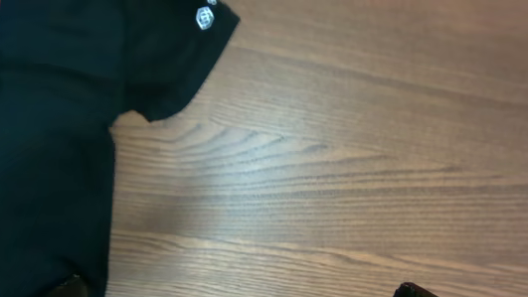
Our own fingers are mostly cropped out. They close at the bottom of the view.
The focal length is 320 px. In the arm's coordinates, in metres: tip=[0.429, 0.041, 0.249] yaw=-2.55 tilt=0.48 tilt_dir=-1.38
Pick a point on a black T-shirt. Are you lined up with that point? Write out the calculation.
Black T-shirt: pixel (84, 60)
Going straight down, the gripper lands at: (191, 207)
Gap right in the picture: about -0.102 m
Gap up in the picture: about 0.141 m
Picture right, in the arm's axes = (cos(yaw), sin(yaw)) = (cos(-2.55), sin(-2.55)) = (-0.830, -0.558)
Picture up, in the arm's axes = (-sin(yaw), cos(yaw)) = (0.558, -0.830)
Move = gap right * picture right + gap up * picture up = -0.102 * (-0.830, -0.558) + 0.141 * (0.558, -0.830) = (0.163, -0.060) m
Goal = tip + move = (0.429, 0.041) + (0.163, -0.060) = (0.592, -0.019) m
Distance to move = sqrt(0.163^2 + (-0.060)^2) = 0.174 m
Lined up (within 0.02 m)? 0.174 >= 0.02, so no
